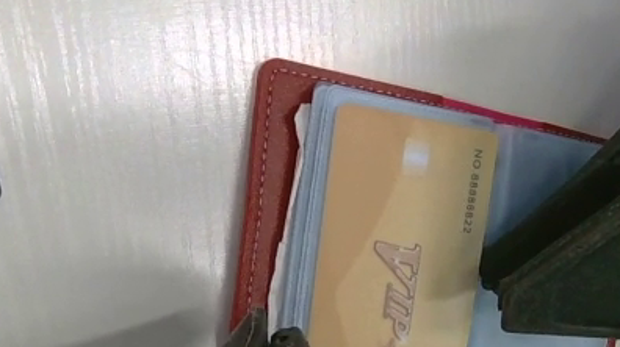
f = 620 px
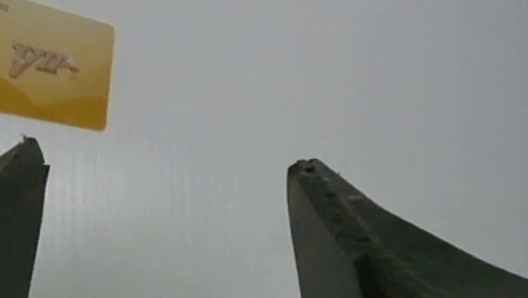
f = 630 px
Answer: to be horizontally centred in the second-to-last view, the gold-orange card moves left.
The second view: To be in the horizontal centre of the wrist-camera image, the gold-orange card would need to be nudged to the right.
